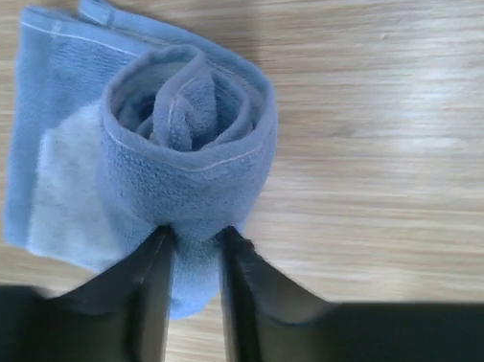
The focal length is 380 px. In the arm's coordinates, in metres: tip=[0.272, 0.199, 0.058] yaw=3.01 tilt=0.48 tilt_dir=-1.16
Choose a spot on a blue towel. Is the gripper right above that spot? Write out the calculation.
Blue towel: at (146, 126)
Going straight down, the gripper lands at: (194, 234)
Error right in the image ≈ -0.022 m
Error up in the image ≈ 0.041 m
Image right, in the arm's axes = (cos(yaw), sin(yaw)) = (cos(3.01), sin(3.01)) = (-0.991, 0.131)
Image up, in the arm's axes = (-sin(yaw), cos(yaw)) = (-0.131, -0.991)
Move = error right × image right + error up × image up = -0.022 × (-0.991, 0.131) + 0.041 × (-0.131, -0.991) = (0.016, -0.044) m
Target = tip + move = (0.272, 0.199) + (0.016, -0.044) = (0.288, 0.155) m
Length of the move = √(0.016² + (-0.044)²) = 0.047 m
Lined up (within 0.02 m)? 0.047 ≥ 0.02, so no
